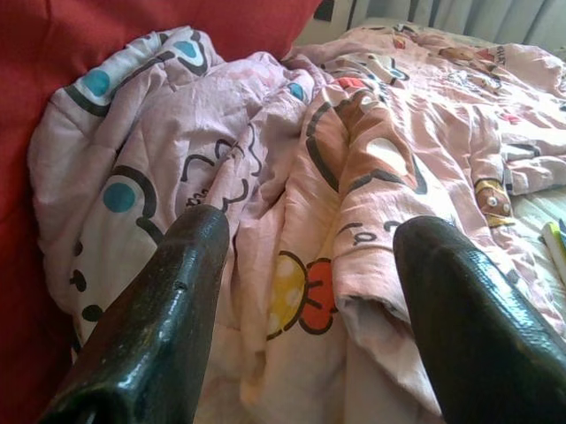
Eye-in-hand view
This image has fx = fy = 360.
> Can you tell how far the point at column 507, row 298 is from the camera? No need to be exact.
Somewhere near 6 cm.
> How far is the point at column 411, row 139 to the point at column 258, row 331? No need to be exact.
About 30 cm, straight-line.
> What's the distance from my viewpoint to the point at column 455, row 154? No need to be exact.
About 44 cm.
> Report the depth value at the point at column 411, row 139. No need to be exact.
Roughly 43 cm.
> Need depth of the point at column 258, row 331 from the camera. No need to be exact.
Estimated at 26 cm.
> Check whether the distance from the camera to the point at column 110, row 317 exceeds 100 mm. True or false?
False
